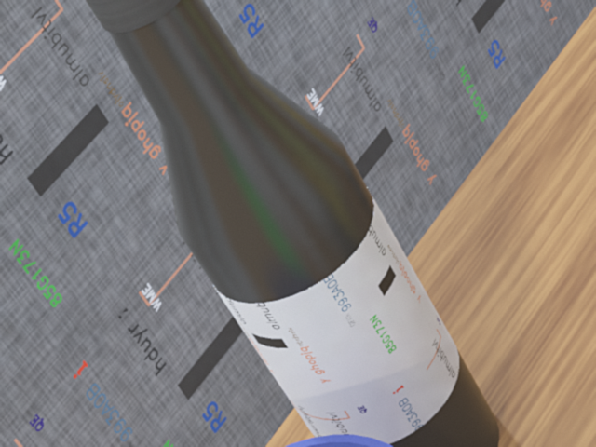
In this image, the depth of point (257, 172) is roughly 0.472 m.
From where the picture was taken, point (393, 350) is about 0.514 m away.
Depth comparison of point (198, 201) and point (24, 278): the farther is point (24, 278).
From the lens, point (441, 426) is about 0.538 m away.
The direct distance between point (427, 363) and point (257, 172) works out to 0.100 m.
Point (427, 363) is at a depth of 0.527 m.
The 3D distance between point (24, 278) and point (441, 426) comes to 0.373 m.
